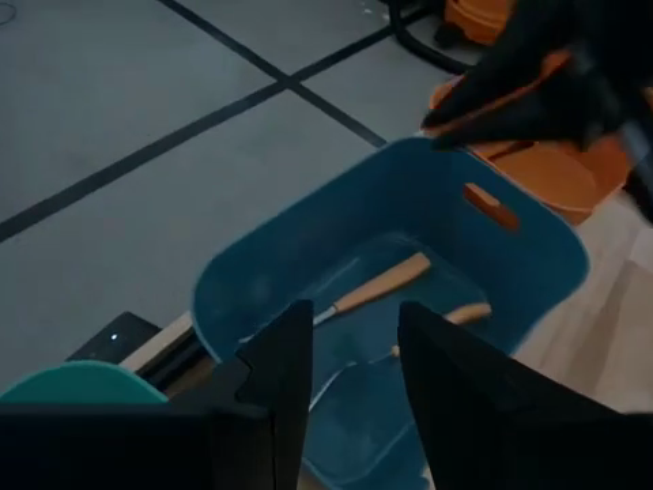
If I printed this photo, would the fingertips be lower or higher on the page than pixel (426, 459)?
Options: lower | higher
higher
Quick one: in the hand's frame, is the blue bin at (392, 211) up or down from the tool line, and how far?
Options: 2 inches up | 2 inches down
2 inches down
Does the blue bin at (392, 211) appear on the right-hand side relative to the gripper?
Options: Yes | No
Yes
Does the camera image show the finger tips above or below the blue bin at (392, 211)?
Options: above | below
below
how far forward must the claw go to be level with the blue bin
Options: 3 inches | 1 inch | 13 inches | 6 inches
13 inches
